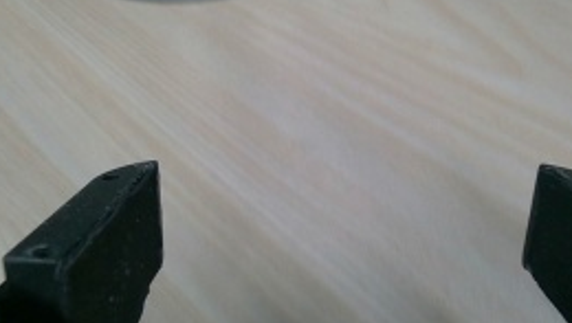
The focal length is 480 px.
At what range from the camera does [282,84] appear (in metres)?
0.172

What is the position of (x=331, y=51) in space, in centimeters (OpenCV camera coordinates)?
(1.7, -4.1, 17.8)

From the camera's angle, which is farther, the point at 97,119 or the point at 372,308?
the point at 97,119

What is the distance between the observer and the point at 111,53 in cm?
18.5

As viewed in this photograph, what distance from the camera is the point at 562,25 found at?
0.586ft

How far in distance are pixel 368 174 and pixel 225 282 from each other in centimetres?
5.5

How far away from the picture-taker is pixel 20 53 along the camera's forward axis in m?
0.187

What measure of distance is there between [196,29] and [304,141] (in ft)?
0.225

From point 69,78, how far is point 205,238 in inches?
3.42

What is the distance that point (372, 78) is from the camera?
171mm

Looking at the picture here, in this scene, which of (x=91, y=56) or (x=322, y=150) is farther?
(x=91, y=56)

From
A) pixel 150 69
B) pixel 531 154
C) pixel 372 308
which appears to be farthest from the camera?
pixel 150 69

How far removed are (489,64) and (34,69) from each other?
17.0cm

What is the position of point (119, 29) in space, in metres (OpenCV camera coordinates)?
(-0.066, -0.053, 0.191)

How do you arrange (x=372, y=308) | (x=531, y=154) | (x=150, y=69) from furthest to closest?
(x=150, y=69), (x=531, y=154), (x=372, y=308)

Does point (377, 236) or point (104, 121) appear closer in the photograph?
point (377, 236)

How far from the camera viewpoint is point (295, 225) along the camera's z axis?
0.144m

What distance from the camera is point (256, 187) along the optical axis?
151mm

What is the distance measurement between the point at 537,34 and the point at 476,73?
0.108 ft

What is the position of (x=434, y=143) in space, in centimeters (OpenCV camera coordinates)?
(4.9, -0.6, 15.5)

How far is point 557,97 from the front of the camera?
0.162 metres

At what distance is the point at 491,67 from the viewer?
6.70 inches

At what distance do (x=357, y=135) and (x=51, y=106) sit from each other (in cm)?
10.9
